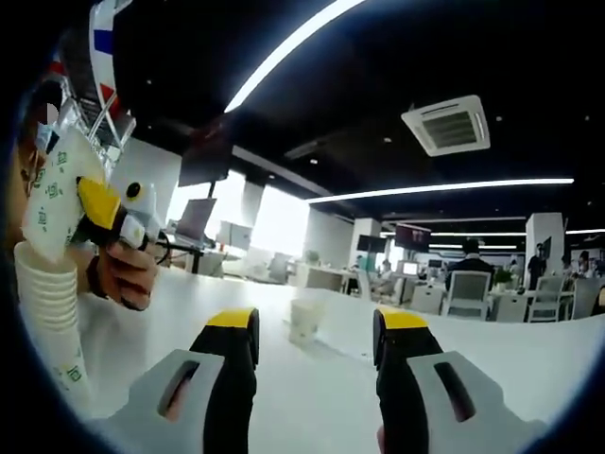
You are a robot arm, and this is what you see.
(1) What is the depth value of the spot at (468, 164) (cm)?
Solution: Looks like 263.4 cm.
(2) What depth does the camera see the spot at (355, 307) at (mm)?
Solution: Around 773 mm.
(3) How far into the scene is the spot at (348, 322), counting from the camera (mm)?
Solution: Approximately 551 mm.
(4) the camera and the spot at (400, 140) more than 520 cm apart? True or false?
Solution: false
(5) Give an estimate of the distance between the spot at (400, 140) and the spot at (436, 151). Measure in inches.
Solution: It's about 26.4 in.
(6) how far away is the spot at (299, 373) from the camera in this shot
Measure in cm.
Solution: The spot at (299, 373) sits about 23.4 cm away.
